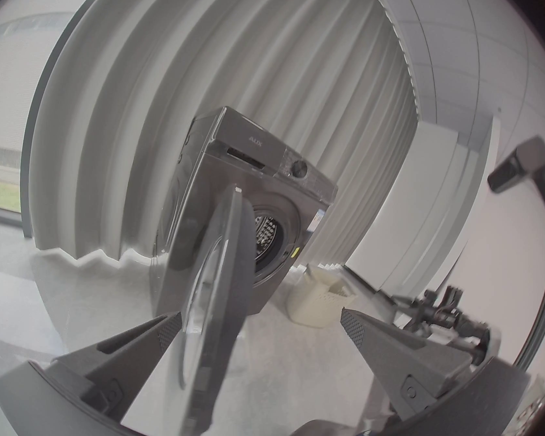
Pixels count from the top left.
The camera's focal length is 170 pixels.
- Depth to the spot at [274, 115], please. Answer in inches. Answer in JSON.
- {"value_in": 34.3}
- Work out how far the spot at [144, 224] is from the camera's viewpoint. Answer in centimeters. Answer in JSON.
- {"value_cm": 73.0}
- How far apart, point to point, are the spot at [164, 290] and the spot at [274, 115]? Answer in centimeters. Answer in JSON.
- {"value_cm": 99.3}
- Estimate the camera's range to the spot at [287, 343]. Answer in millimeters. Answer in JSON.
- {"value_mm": 812}
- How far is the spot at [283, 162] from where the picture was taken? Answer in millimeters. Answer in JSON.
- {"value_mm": 504}
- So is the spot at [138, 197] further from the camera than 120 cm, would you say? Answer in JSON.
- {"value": false}
